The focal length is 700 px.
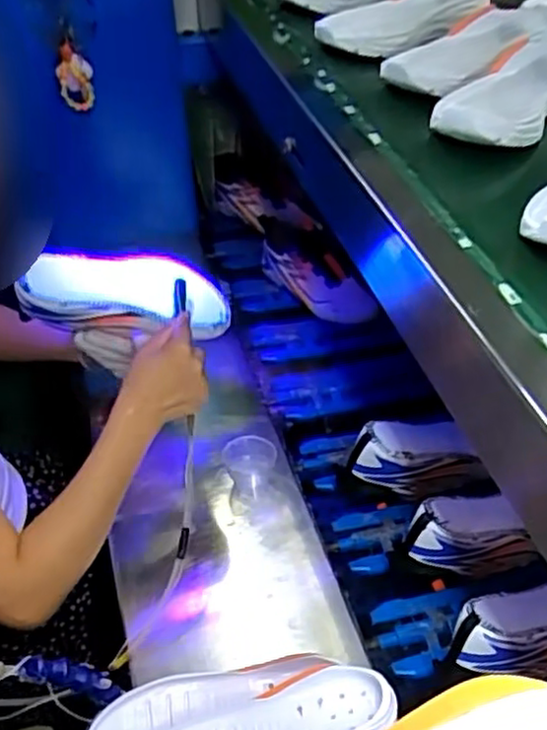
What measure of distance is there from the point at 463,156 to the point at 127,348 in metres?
0.43

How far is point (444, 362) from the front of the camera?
972 mm

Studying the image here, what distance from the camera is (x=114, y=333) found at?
0.87 meters

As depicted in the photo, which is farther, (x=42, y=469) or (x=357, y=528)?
(x=42, y=469)

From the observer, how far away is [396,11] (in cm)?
99.2

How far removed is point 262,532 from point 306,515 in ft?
0.18

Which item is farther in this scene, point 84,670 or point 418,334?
point 418,334

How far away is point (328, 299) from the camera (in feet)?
3.96

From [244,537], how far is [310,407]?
0.28 metres

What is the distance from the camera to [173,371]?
72.8cm

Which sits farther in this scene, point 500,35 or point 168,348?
point 500,35

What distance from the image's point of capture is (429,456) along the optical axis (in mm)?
833

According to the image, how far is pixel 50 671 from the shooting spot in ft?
1.84

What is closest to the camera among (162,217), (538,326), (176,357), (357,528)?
(538,326)

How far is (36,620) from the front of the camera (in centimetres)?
64.3

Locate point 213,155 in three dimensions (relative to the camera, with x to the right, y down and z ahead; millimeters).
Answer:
(-103, -364, 1402)

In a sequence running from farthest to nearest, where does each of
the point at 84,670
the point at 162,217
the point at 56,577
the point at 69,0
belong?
the point at 162,217, the point at 69,0, the point at 56,577, the point at 84,670

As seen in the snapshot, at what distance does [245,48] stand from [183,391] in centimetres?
65.6

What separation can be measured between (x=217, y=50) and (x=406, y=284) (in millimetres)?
550

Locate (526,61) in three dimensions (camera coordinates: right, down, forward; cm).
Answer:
(27.1, -31.1, 80.7)

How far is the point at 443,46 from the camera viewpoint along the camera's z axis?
2.958ft

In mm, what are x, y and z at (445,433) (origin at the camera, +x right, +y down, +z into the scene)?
(219, 89, 880)

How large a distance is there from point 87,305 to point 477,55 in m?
0.54
